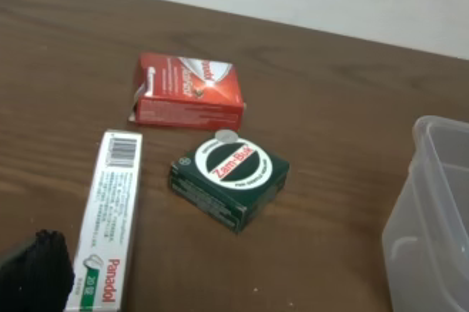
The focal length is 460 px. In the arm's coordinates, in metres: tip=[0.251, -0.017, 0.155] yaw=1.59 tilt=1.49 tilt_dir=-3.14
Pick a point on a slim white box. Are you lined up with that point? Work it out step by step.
Slim white box: pixel (109, 237)
Going straight down, the gripper lands: below the image
Error right in the image ≈ -0.054 m
Error up in the image ≈ 0.092 m
Image right, in the arm's axes = (cos(yaw), sin(yaw)) = (cos(1.59), sin(1.59)) = (-0.019, 1.000)
Image up, in the arm's axes = (-sin(yaw), cos(yaw)) = (-1.000, -0.019)
Move = error right × image right + error up × image up = -0.054 × (-0.019, 1.000) + 0.092 × (-1.000, -0.019) = (-0.091, -0.056) m
Target = tip + move = (0.251, -0.017) + (-0.091, -0.056) = (0.160, -0.073) m
Distance to move = √((-0.091)² + (-0.056)²) = 0.107 m
Lined up (within 0.02 m)? 0.107 ≥ 0.02, so no
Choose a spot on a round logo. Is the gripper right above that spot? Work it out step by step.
Round logo: pixel (230, 177)
Going straight down, the gripper lands: below the image
Error right in the image ≈ 0.002 m
Error up in the image ≈ 0.178 m
Image right, in the arm's axes = (cos(yaw), sin(yaw)) = (cos(1.59), sin(1.59)) = (-0.019, 1.000)
Image up, in the arm's axes = (-sin(yaw), cos(yaw)) = (-1.000, -0.019)
Move = error right × image right + error up × image up = 0.002 × (-0.019, 1.000) + 0.178 × (-1.000, -0.019) = (-0.178, -0.001) m
Target = tip + move = (0.251, -0.017) + (-0.178, -0.001) = (0.073, -0.018) m
Distance to move = √((-0.178)² + (-0.001)²) = 0.178 m
Lined up (within 0.02 m)? 0.178 ≥ 0.02, so no
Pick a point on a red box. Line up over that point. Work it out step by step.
Red box: pixel (187, 93)
Going straight down, the gripper lands: below the image
Error right in the image ≈ -0.043 m
Error up in the image ≈ 0.261 m
Image right, in the arm's axes = (cos(yaw), sin(yaw)) = (cos(1.59), sin(1.59)) = (-0.019, 1.000)
Image up, in the arm's axes = (-sin(yaw), cos(yaw)) = (-1.000, -0.019)
Move = error right × image right + error up × image up = -0.043 × (-0.019, 1.000) + 0.261 × (-1.000, -0.019) = (-0.260, -0.048) m
Target = tip + move = (0.251, -0.017) + (-0.260, -0.048) = (-0.009, -0.065) m
Distance to move = √((-0.260)² + (-0.048)²) = 0.264 m
Lined up to begin with (within 0.02 m)? 0.264 ≥ 0.02, so no
